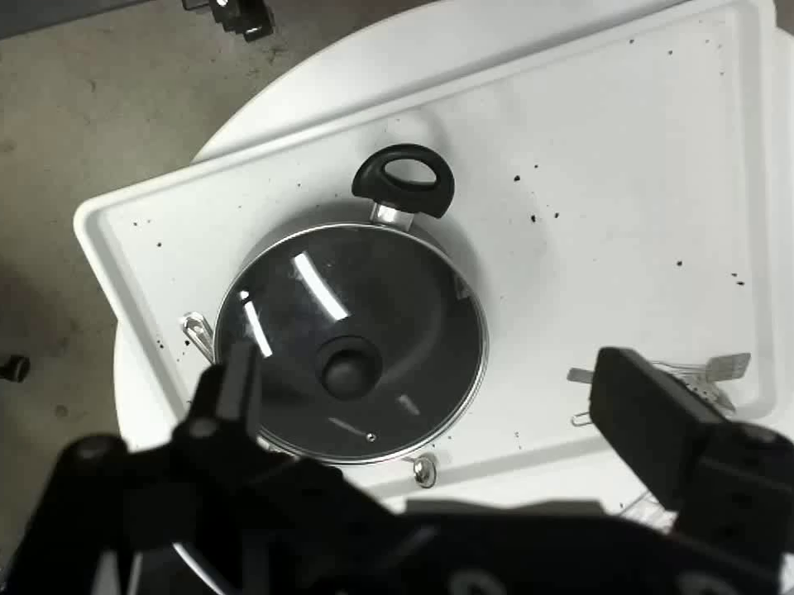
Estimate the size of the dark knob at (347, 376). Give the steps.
True size ≈ 4.5 cm
Opposite edges: (332, 395), (366, 354)
Apparent size = √((366 − 332)² + (395 − 354)²) = 53 px
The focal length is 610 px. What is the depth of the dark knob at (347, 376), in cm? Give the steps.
Depth = focal length × true size / apparent size = 610 × 4.5 / 53 = 51.8 cm
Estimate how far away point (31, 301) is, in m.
1.608
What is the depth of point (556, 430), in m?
0.713
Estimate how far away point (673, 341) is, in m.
0.656
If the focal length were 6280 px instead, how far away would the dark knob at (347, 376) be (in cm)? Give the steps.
Depth = focal length × true size / apparent size = 6280 × 4.5 / 53 = 533.2 cm
